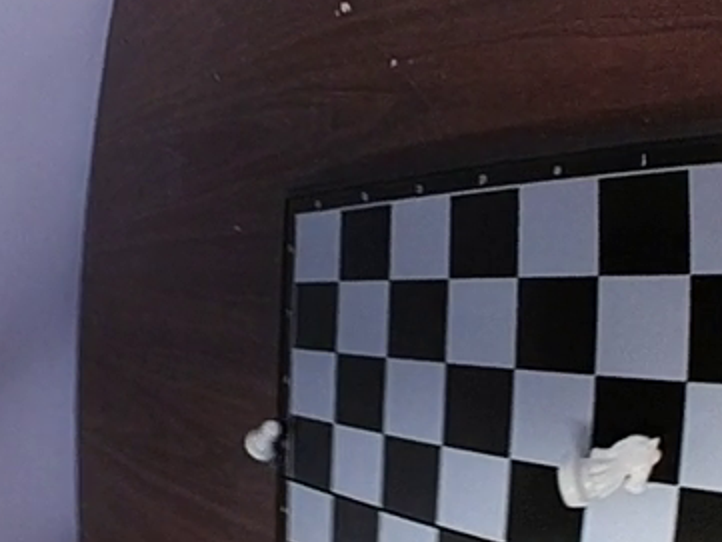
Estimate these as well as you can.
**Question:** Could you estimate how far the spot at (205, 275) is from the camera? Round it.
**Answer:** 42 cm

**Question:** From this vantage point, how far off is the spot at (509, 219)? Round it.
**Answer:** 24 cm

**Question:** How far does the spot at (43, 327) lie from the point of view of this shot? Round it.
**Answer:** 61 cm

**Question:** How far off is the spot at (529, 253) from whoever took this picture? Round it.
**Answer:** 23 cm

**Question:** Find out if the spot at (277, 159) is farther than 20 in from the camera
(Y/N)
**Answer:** N

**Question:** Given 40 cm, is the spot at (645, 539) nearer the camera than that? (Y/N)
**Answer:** Y

